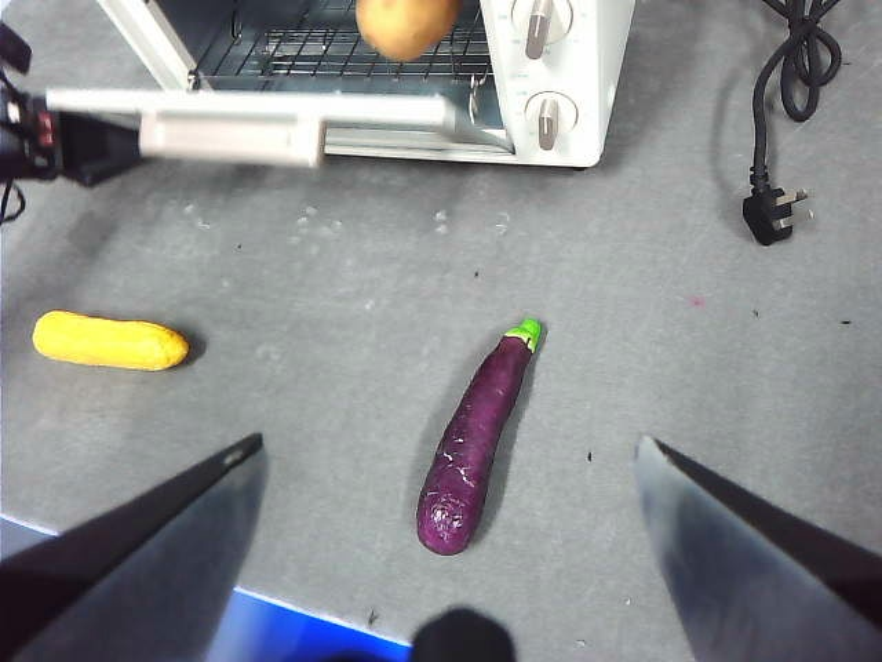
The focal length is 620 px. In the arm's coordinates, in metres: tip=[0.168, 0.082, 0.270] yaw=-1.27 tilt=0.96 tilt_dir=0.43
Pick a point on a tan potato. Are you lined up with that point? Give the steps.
Tan potato: at (400, 28)
Spot straight below the gripper: (525, 626)
Error right in the image ≈ -0.049 m
Error up in the image ≈ 0.314 m
Image right, in the arm's axes = (cos(yaw), sin(yaw)) = (cos(-1.27), sin(-1.27)) = (0.296, -0.955)
Image up, in the arm's axes = (-sin(yaw), cos(yaw)) = (0.955, 0.296)
Move = error right · image right + error up · image up = -0.049 · (0.296, -0.955) + 0.314 · (0.955, 0.296) = (0.285, 0.140) m
Target = tip + move = (0.168, 0.082) + (0.285, 0.140) = (0.453, 0.222) m
Length of the move = √(0.285² + 0.140²) = 0.318 m
Lined up (within 0.02 m)? 0.318 ≥ 0.02, so no
